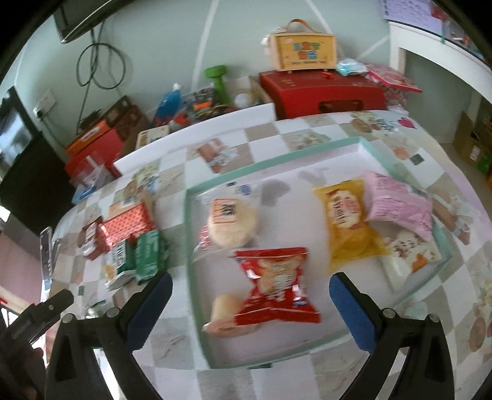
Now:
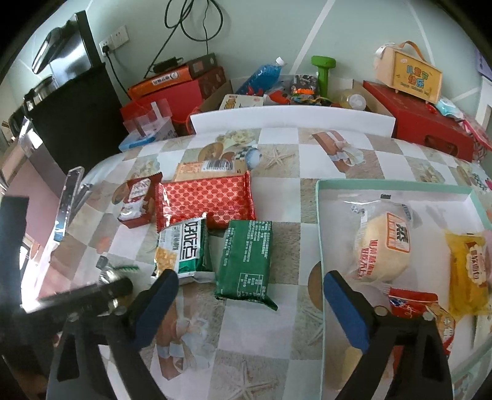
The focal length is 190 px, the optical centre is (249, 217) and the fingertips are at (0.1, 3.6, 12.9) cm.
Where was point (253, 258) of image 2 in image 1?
[151, 254]
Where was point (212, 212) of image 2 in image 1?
[132, 233]
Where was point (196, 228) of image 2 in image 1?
[122, 246]
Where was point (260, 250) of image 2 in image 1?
[153, 248]
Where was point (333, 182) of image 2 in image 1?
[197, 187]
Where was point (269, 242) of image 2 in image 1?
[159, 242]
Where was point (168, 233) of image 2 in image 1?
[110, 254]
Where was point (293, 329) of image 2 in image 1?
[186, 294]
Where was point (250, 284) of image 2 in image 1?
[151, 269]
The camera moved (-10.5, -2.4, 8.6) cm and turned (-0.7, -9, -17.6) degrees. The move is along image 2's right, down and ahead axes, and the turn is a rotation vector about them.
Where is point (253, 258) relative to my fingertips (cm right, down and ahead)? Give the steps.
Match in image 1: (151, 254)
Lens distortion: too large to triangulate
Estimated depth ≈ 15.4 cm
Right of the camera = (x - centre x) · depth / focal length = (253 - 249) · 15.4 / 190 = 0.3 cm
Down from the camera = (y - centre y) · depth / focal length = (258 - 217) · 15.4 / 190 = 3.3 cm
From the fingertips = (right, down, depth) - fingertips = (0.3, 3.3, 15.4) - (0.1, 3.6, 12.9) = (0.2, -0.3, 2.5) cm
Between the fingers? no
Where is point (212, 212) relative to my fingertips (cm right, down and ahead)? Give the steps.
Match in image 1: (132, 233)
Lens distortion: too large to triangulate
Estimated depth ≈ 19.9 cm
Right of the camera = (x - centre x) · depth / focal length = (212 - 249) · 19.9 / 190 = -3.9 cm
Down from the camera = (y - centre y) · depth / focal length = (212 - 217) · 19.9 / 190 = -0.5 cm
From the fingertips = (right, down, depth) - fingertips = (-3.9, -0.5, 19.9) - (0.1, 3.6, 12.9) = (-4.0, -4.1, 7.0) cm
Between the fingers? no
